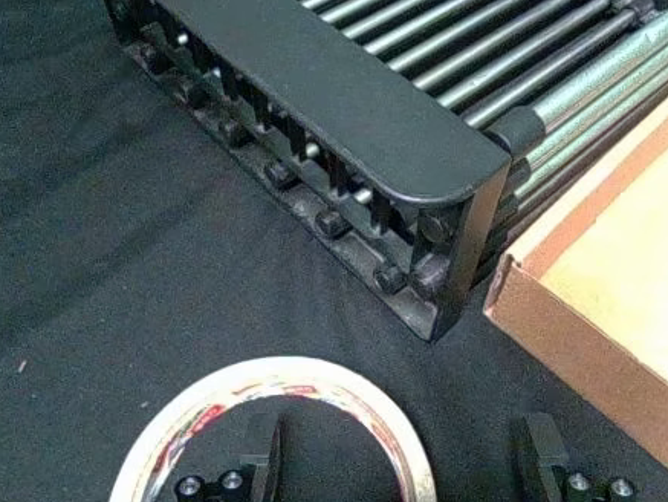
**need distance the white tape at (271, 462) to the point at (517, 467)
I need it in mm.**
78

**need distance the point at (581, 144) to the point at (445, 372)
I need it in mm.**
90

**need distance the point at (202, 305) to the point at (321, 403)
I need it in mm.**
58

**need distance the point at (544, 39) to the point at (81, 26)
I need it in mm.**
237

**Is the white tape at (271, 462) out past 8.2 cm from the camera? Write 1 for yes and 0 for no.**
1

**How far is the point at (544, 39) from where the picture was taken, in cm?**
28.5

